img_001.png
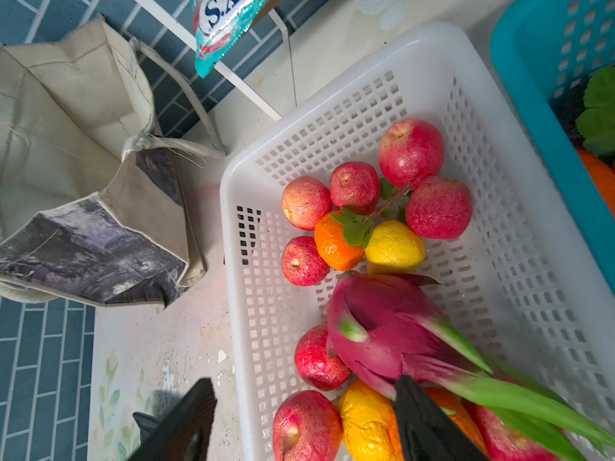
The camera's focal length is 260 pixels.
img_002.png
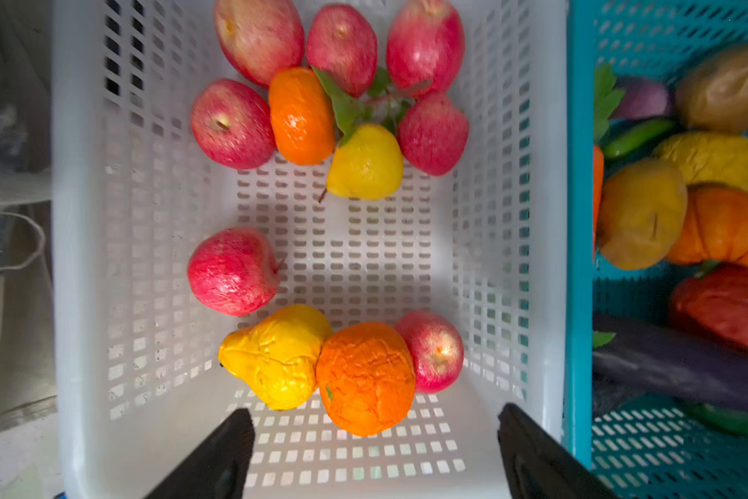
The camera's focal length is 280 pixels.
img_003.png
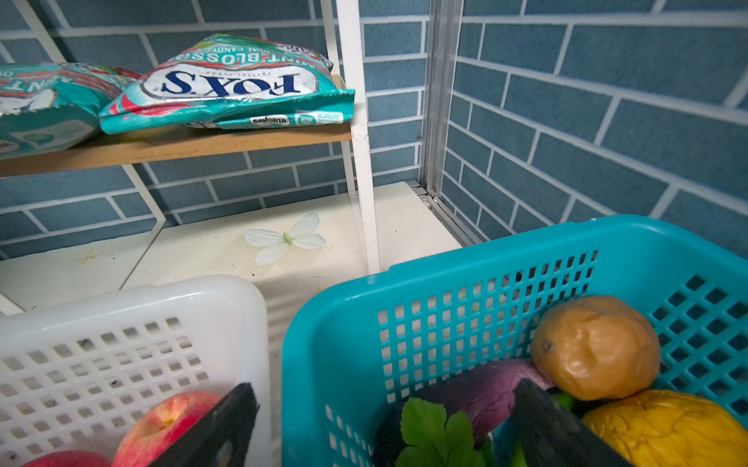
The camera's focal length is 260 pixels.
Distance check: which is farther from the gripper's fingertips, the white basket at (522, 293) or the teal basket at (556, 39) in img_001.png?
the teal basket
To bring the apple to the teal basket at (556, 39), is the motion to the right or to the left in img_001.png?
right
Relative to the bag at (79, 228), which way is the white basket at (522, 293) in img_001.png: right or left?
right
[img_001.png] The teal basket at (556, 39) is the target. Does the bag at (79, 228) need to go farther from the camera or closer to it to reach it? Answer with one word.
closer
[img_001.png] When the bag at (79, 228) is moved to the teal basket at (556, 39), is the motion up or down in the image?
up
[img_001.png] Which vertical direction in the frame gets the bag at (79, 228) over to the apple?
down
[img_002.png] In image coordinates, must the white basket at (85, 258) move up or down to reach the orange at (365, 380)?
down
